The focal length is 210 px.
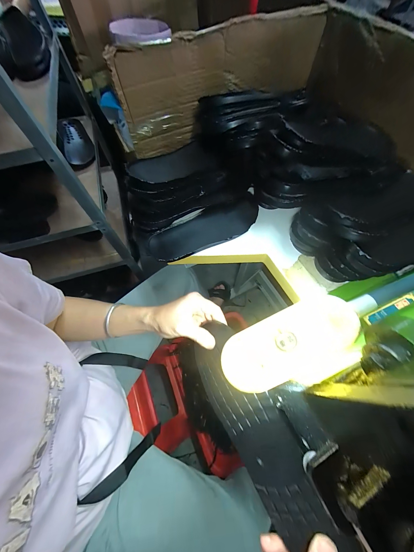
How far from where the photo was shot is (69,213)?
70.1 cm

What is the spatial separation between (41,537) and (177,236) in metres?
0.46

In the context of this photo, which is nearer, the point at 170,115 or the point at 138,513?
the point at 138,513

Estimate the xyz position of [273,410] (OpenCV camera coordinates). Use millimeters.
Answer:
(70, 141, 221)

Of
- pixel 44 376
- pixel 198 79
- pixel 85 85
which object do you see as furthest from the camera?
pixel 85 85

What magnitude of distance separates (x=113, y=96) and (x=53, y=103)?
0.34 metres

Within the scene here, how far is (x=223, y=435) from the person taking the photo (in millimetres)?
750

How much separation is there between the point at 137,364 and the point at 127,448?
0.16 metres

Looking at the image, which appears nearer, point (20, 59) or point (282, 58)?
point (282, 58)

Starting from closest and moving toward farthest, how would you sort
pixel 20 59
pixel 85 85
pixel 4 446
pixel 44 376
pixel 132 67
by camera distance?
1. pixel 4 446
2. pixel 44 376
3. pixel 132 67
4. pixel 20 59
5. pixel 85 85

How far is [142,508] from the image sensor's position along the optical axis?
39.7cm

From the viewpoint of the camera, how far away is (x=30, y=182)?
2.106 feet

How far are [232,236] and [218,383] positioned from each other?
30.2 cm

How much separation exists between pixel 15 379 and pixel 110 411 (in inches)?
8.65

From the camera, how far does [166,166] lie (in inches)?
16.98

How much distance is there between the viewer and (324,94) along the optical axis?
522 mm

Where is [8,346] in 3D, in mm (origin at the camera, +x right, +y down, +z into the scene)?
(-195, 70, 208)

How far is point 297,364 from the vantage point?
117 mm

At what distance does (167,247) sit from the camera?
45.7cm

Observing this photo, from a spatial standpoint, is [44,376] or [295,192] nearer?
[44,376]

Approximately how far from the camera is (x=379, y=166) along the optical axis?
40.4cm

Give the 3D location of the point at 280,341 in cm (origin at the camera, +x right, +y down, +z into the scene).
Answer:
(4.2, 3.8, 12.3)

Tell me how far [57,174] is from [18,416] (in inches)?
19.56
